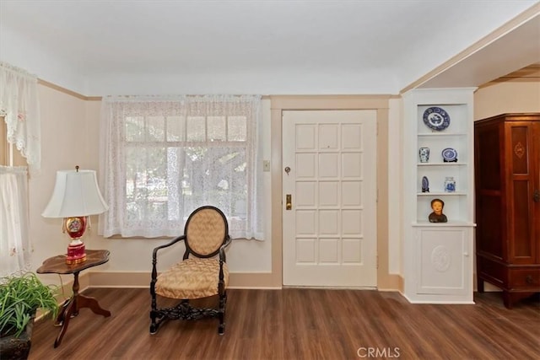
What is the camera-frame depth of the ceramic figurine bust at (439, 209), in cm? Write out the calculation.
Edge pixels: (437, 198), (437, 222)
True size across the view ≈ 26.5 cm
Size in the image = 222 − 198 = 24 px
Focal length ≈ 270 px
Depth = focal length × true size ÷ size in the image = 270 × 26.5 ÷ 24 = 298.1 cm
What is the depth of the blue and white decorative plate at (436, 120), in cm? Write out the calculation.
Edge pixels: (422, 118), (450, 118)
True size across the view ≈ 30.6 cm
Size in the image = 450 − 422 = 28 px
Depth = focal length × true size ÷ size in the image = 270 × 30.6 ÷ 28 = 295.1 cm
